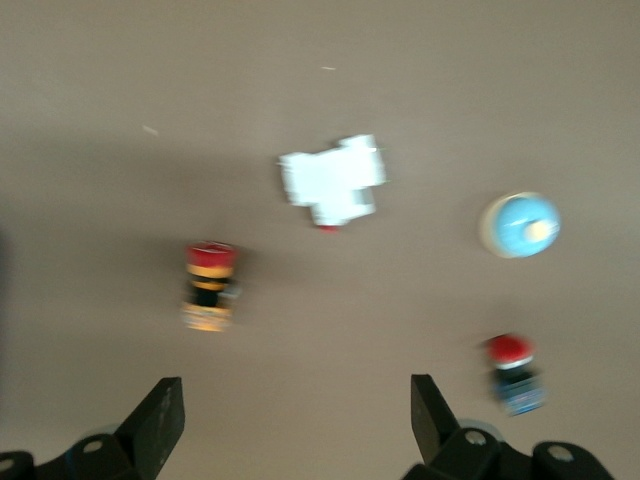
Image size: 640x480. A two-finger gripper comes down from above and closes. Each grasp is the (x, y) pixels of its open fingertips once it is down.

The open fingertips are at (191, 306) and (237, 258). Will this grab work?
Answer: No

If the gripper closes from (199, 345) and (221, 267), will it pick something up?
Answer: No

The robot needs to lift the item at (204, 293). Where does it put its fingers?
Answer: [[182, 280], [245, 285]]

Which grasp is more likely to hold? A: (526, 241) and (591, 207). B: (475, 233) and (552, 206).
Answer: B

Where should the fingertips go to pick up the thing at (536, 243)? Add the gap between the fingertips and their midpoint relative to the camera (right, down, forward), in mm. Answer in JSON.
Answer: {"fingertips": [[472, 223], [556, 227]], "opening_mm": 88, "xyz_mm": [189, -16, 377]}

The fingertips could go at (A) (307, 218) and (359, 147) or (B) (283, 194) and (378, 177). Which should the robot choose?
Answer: B

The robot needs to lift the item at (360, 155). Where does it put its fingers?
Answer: [[319, 227], [344, 130]]

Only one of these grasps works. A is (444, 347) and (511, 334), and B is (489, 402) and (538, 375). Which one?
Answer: B

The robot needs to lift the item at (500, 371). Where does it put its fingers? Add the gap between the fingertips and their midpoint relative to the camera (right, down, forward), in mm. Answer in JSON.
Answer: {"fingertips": [[475, 377], [549, 366]], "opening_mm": 84, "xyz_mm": [205, 141, 414]}

